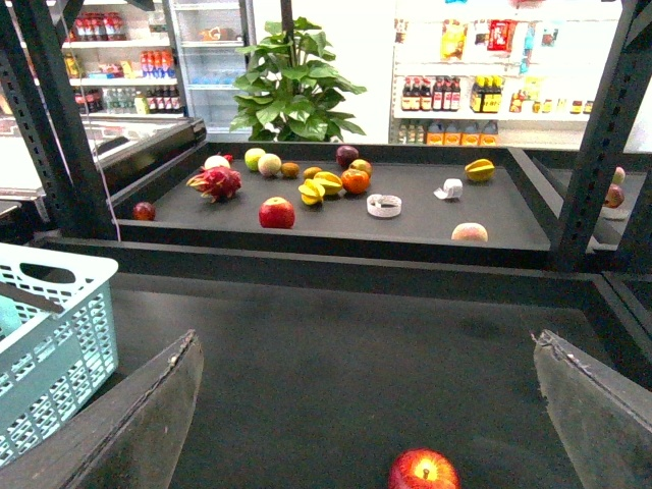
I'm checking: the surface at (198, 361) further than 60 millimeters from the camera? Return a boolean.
true
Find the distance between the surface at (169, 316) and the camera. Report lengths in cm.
76.2 centimeters
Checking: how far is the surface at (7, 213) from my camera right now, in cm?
91.6 centimeters
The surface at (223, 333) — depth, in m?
0.718 meters
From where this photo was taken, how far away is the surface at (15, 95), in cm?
80.3 centimeters
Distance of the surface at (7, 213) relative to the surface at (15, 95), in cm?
27.5 centimeters
